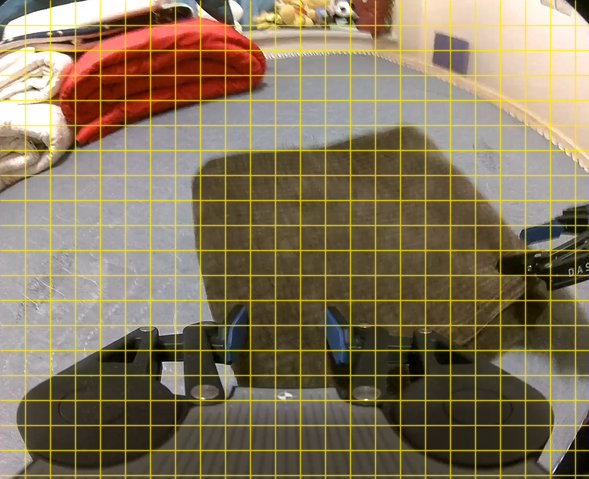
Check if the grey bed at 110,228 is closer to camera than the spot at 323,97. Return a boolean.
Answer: True
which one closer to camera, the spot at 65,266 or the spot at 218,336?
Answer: The spot at 218,336.
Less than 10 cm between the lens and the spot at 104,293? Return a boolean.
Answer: False
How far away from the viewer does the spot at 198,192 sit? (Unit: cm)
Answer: 22.1 cm.
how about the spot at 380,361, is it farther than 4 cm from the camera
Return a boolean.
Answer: True
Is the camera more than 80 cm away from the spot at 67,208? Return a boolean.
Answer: False
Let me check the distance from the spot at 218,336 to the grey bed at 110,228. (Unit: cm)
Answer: 32.1 cm.
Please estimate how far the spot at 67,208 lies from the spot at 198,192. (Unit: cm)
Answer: 35.3 cm.
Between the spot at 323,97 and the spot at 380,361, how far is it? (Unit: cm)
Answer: 69.9 cm.
